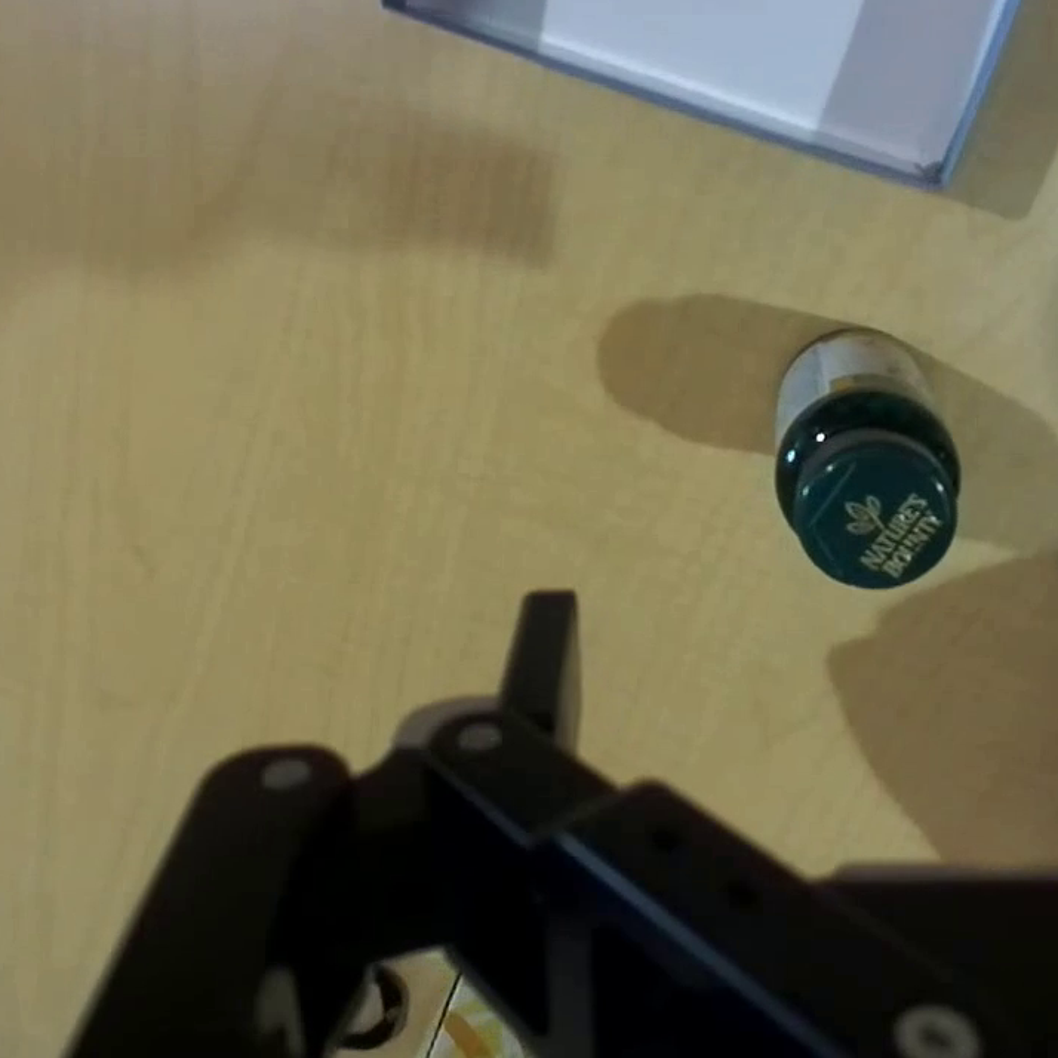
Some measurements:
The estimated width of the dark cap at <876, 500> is 40 mm.
